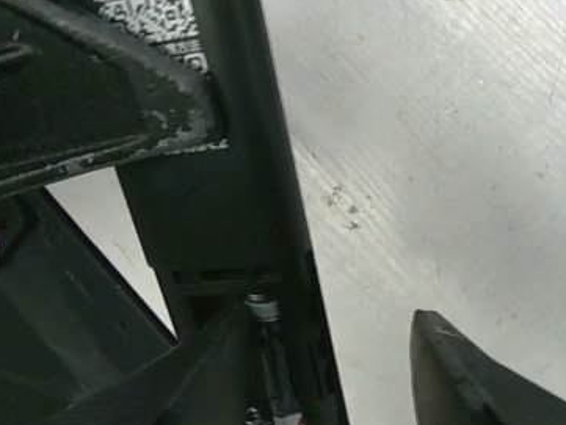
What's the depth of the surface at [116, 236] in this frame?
336 millimetres
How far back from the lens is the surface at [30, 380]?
368 millimetres
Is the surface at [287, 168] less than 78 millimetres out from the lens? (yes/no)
no
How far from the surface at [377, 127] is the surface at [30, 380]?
249 millimetres
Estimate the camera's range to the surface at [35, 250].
356 millimetres
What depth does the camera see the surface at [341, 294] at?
295 millimetres
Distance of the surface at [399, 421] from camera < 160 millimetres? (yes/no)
no
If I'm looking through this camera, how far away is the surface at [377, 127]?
279 millimetres
